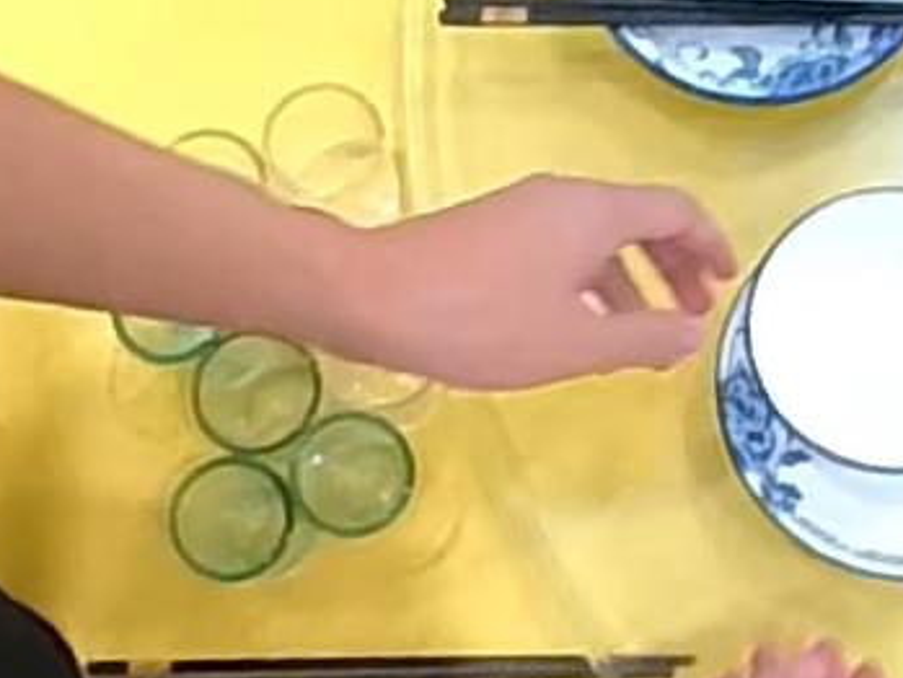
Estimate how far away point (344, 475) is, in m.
0.63
